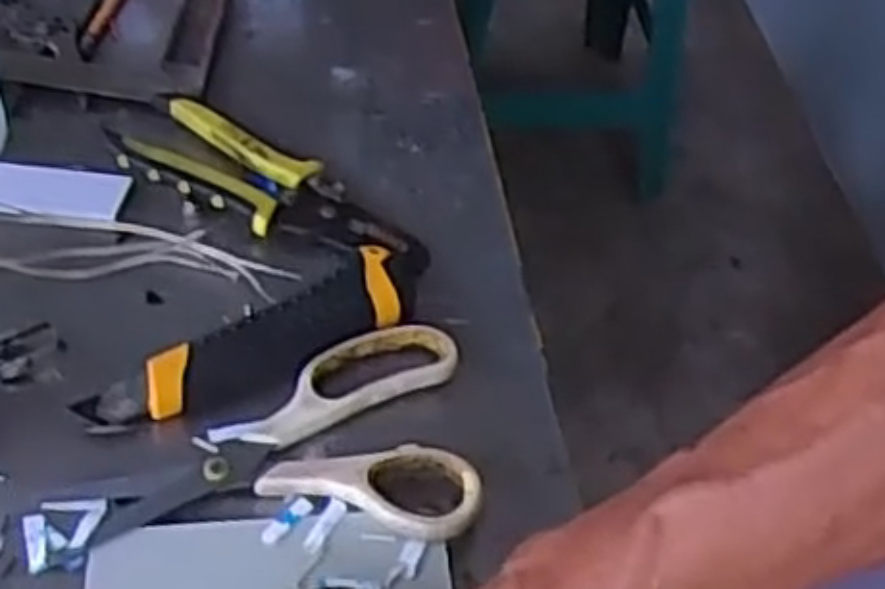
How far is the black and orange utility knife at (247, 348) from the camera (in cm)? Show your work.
Edge pixels: (90, 432), (426, 258)
True span across the view ≈ 17.2 cm
Span in pixels = √((426 - 90)² + (432 - 258)²) = 378 px
Focal length ≈ 1250 px
Distance from the camera = focal length × true span / span in pixels = 1250 × 17.2 / 378 = 56.9 cm
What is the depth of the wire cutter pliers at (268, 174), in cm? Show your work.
Edge pixels: (138, 137), (413, 274)
True span across the view ≈ 15.6 cm
Span in pixels = √((413 - 138)² + (274 - 137)²) = 307 px
Distance from the camera = focal length × true span / span in pixels = 1250 × 15.6 / 307 = 63.5 cm
